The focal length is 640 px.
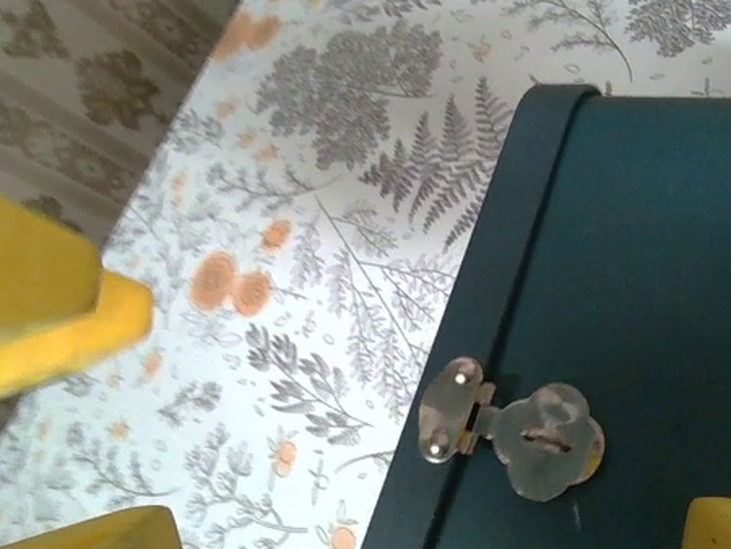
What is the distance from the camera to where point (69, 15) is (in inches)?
20.78

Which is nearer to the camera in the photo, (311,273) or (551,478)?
(551,478)

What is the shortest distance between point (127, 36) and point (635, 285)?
1.799ft

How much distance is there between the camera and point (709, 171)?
0.121 metres

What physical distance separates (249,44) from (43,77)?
169 millimetres

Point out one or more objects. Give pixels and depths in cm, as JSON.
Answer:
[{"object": "pale latch", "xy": [523, 442], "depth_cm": 12.2}]

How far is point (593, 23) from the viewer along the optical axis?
311 mm

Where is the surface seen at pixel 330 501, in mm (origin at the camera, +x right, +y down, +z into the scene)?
(-16, 108, 301)

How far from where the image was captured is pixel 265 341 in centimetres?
36.8

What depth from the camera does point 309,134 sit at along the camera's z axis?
0.414m

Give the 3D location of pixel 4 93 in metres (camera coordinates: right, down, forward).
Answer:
(-0.276, -0.138, 0.512)

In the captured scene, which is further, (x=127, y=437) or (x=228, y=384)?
(x=127, y=437)

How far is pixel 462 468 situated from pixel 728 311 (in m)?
0.060

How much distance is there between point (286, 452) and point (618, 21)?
272mm

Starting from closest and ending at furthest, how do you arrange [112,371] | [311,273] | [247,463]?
1. [247,463]
2. [311,273]
3. [112,371]

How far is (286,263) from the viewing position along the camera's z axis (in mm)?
381

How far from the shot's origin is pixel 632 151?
0.433 ft

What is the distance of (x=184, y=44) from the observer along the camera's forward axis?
59.6 cm
